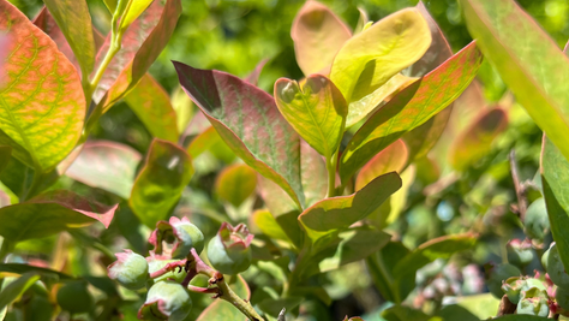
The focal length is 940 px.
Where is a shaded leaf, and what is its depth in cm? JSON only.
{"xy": [247, 125], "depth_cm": 19.6}
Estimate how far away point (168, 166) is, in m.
0.217
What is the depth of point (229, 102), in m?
0.194
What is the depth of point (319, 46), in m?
0.223
